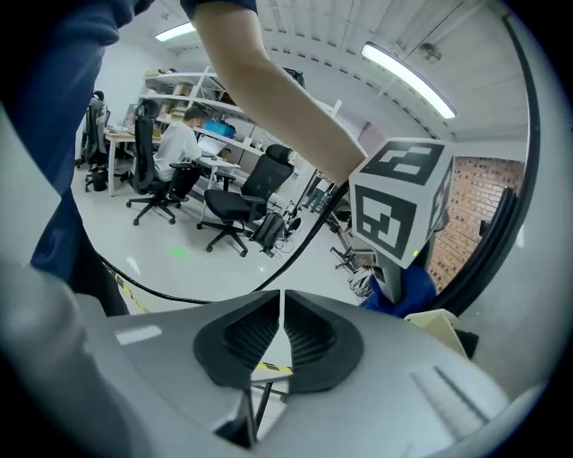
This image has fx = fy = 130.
Operator: Order the spot at x=398, y=214 and the spot at x=317, y=253 by distance to the camera: which is closest?
A: the spot at x=398, y=214
B: the spot at x=317, y=253
Robot: A
Operator: Distance, the spot at x=216, y=196 to the spot at x=226, y=129?
A: 1.01 meters
B: 1.69 meters
Robot: A
Operator: I want to know how far the spot at x=266, y=270 is from the camera.
A: 1.32 meters
B: 0.65 meters
Robot: A
